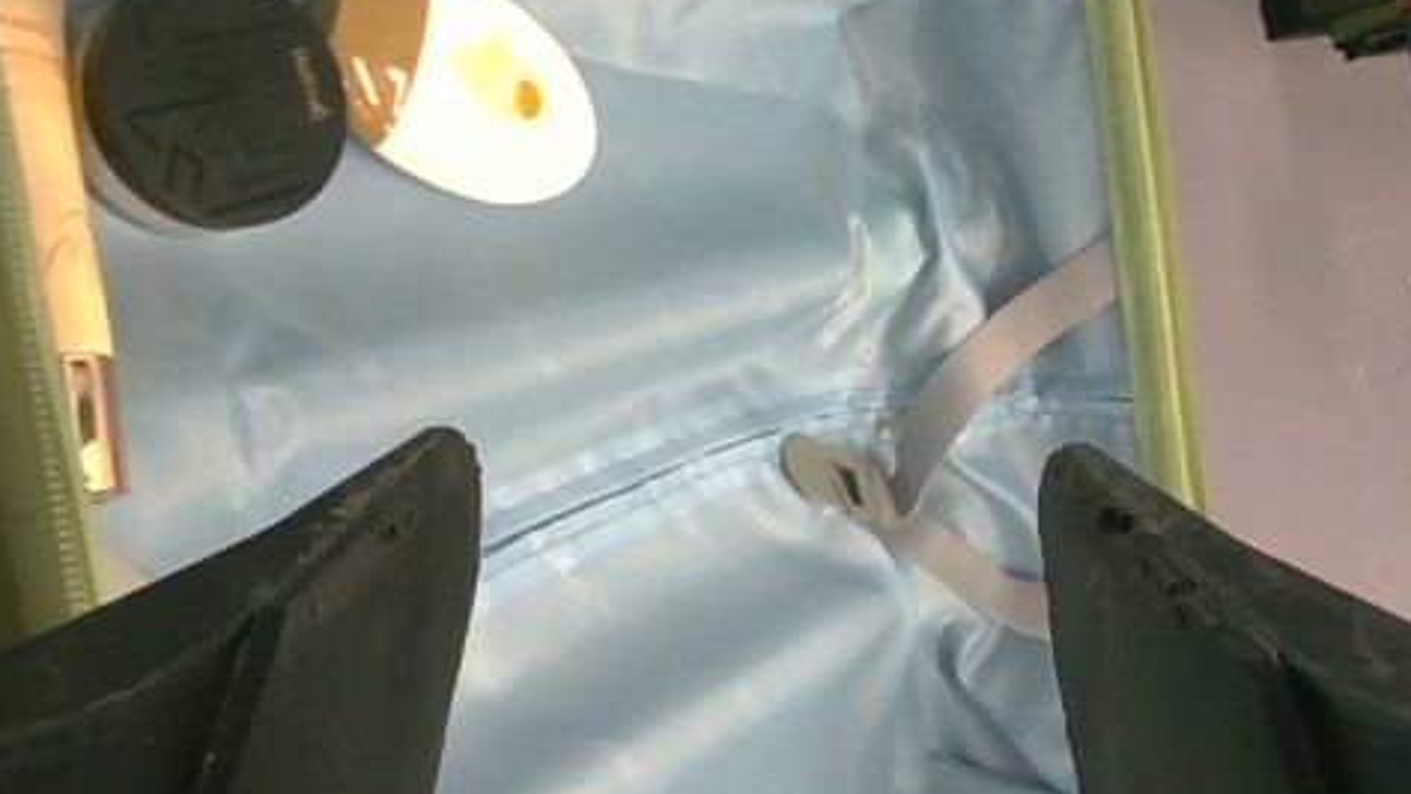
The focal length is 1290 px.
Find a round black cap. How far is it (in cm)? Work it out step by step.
Pixel: (210, 64)
Opposite edges: (97, 148), (328, 51)
Size in the image = √((328 − 97)² + (148 − 51)²) = 251 px
Actual size ≈ 6.3 cm
Depth = focal length × actual size / size in the image = 1290 × 6.3 / 251 = 32.4 cm
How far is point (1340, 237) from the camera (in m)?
0.692
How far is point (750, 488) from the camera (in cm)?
47.8
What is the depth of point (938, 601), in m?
0.531
